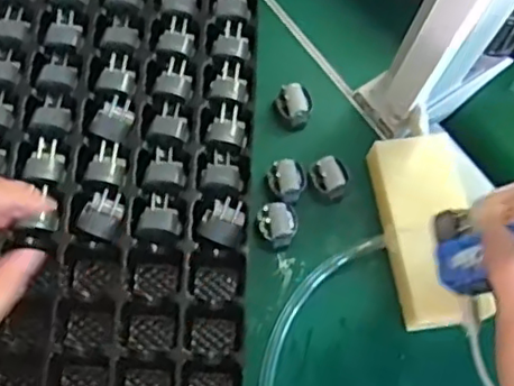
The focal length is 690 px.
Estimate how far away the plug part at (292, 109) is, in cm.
46.4
